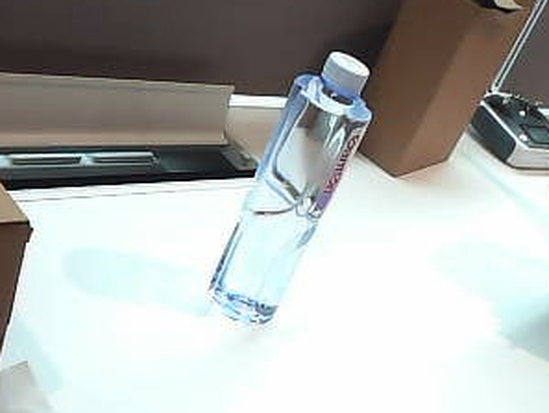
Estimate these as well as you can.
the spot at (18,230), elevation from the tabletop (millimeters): 171
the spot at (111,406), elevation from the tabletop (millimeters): 0
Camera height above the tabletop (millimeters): 421
